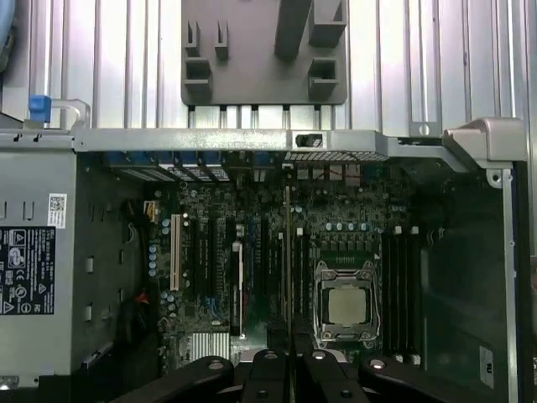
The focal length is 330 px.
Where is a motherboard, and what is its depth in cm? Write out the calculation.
Pixel: (250, 252)
Opposite edges: (149, 275), (382, 260)
Size in the image = √((382 − 149)² + (275 − 260)²) = 233 px
Actual size ≈ 27.2 cm
Depth = focal length × actual size ÷ size in the image = 330 × 27.2 ÷ 233 = 38.5 cm
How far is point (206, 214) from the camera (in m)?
0.39
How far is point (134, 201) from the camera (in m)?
0.35
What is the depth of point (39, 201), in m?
0.24
